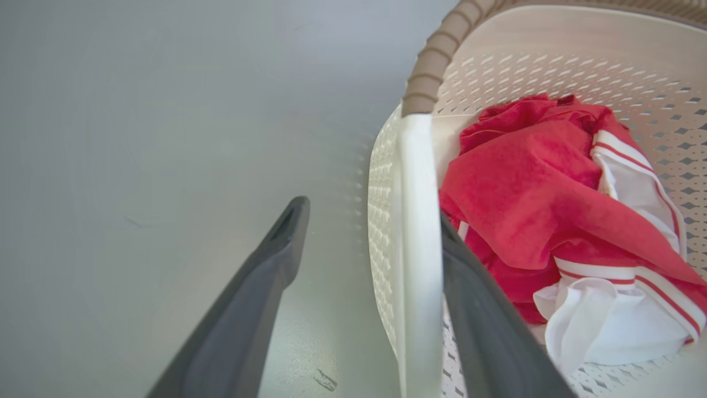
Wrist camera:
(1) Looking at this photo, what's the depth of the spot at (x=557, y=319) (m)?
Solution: 0.156m.
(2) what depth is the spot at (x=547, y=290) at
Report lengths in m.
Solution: 0.170m.
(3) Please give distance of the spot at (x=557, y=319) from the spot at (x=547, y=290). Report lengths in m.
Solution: 0.019m.
